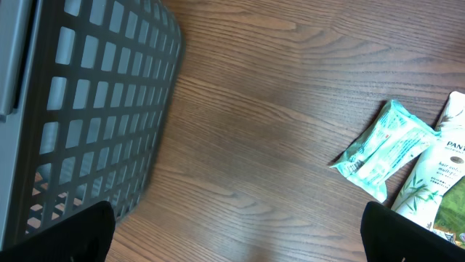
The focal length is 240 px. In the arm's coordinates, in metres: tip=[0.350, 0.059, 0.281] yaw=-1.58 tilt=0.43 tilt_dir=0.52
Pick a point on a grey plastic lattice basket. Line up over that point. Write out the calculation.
Grey plastic lattice basket: pixel (100, 47)
Spot straight below the gripper: (273, 138)
Error right in the image ≈ -0.136 m
Error up in the image ≈ 0.095 m
Image right, in the arm's axes = (cos(yaw), sin(yaw)) = (cos(-1.58), sin(-1.58)) = (-0.009, -1.000)
Image up, in the arm's axes = (-sin(yaw), cos(yaw)) = (1.000, -0.009)
Move = error right · image right + error up · image up = -0.136 · (-0.009, -1.000) + 0.095 · (1.000, -0.009) = (0.096, 0.135) m
Target = tip + move = (0.350, 0.059) + (0.096, 0.135) = (0.446, 0.194) m
Length of the move = √(0.096² + 0.135²) = 0.166 m
Lined up before moving (within 0.02 m)? 0.166 ≥ 0.02, so no
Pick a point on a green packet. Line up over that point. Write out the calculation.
Green packet: pixel (449, 220)
Spot straight below the gripper: (273, 138)
Error right in the image ≈ 0.231 m
Error up in the image ≈ -0.096 m
Image right, in the arm's axes = (cos(yaw), sin(yaw)) = (cos(-1.58), sin(-1.58)) = (-0.009, -1.000)
Image up, in the arm's axes = (-sin(yaw), cos(yaw)) = (1.000, -0.009)
Move = error right · image right + error up · image up = 0.231 · (-0.009, -1.000) + (-0.096) · (1.000, -0.009) = (-0.098, -0.230) m
Target = tip + move = (0.350, 0.059) + (-0.098, -0.230) = (0.252, -0.171) m
Length of the move = √((-0.098)² + (-0.230)²) = 0.250 m
Lined up before moving (within 0.02 m)? 0.250 ≥ 0.02, so no
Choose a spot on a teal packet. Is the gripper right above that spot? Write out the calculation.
Teal packet: pixel (399, 137)
Spot straight below the gripper: (273, 138)
Error right in the image ≈ 0.164 m
Error up in the image ≈ 0.012 m
Image right, in the arm's axes = (cos(yaw), sin(yaw)) = (cos(-1.58), sin(-1.58)) = (-0.009, -1.000)
Image up, in the arm's axes = (-sin(yaw), cos(yaw)) = (1.000, -0.009)
Move = error right · image right + error up · image up = 0.164 · (-0.009, -1.000) + 0.012 · (1.000, -0.009) = (0.011, -0.164) m
Target = tip + move = (0.350, 0.059) + (0.011, -0.164) = (0.361, -0.105) m
Length of the move = √(0.011² + (-0.164)²) = 0.164 m
Lined up (within 0.02 m)? 0.164 ≥ 0.02, so no
